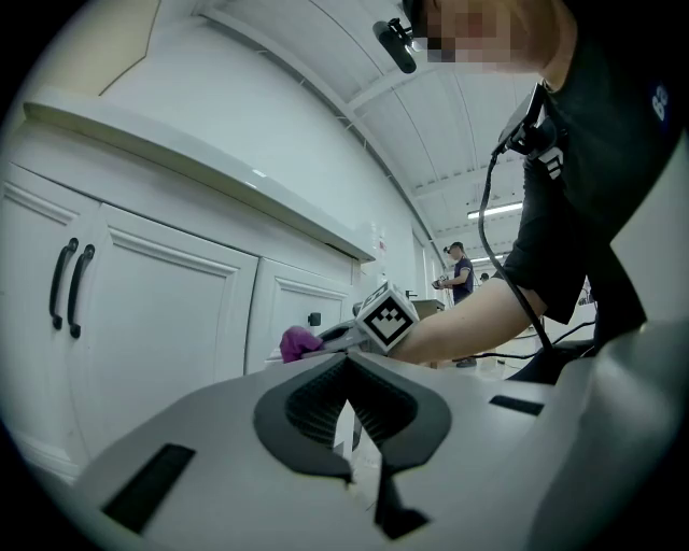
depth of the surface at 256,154 77 cm
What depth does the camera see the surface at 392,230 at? 215 cm
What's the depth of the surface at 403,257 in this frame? 233 cm
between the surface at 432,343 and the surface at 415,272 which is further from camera the surface at 415,272
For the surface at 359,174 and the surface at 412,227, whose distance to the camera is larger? the surface at 412,227
